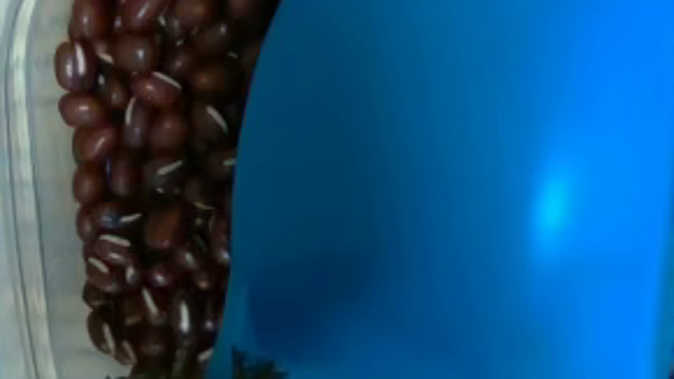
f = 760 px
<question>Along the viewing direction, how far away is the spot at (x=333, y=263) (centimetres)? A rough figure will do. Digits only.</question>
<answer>12</answer>
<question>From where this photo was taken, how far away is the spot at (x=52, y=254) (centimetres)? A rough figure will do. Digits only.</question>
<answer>16</answer>
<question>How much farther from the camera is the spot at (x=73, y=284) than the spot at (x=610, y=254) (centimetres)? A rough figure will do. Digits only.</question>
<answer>5</answer>
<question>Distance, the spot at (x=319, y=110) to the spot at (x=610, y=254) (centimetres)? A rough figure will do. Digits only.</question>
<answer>5</answer>
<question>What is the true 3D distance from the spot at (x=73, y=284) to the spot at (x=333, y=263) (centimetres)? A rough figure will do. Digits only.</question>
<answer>8</answer>
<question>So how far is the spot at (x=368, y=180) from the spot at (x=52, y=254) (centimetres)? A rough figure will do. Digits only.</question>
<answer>9</answer>
